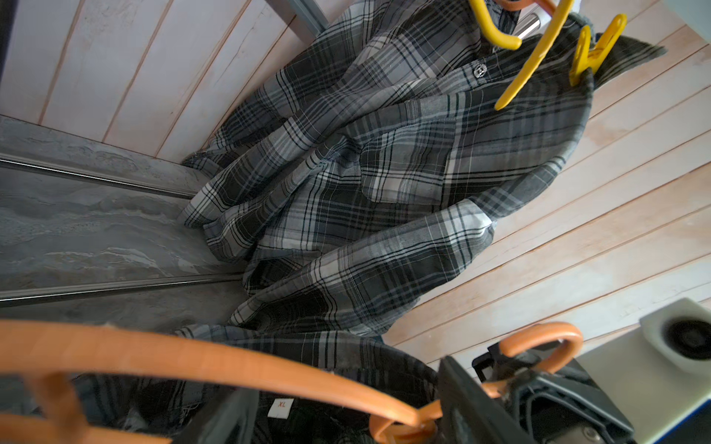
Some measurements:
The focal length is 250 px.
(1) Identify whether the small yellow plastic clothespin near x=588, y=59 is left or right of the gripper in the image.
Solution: right
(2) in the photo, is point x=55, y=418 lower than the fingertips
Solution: yes
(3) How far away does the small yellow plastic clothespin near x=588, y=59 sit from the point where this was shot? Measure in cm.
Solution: 20.4 centimetres
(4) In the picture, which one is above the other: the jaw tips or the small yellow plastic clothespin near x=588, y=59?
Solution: the small yellow plastic clothespin near x=588, y=59
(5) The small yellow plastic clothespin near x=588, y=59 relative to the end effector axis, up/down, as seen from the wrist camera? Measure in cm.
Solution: up 11.1 centimetres
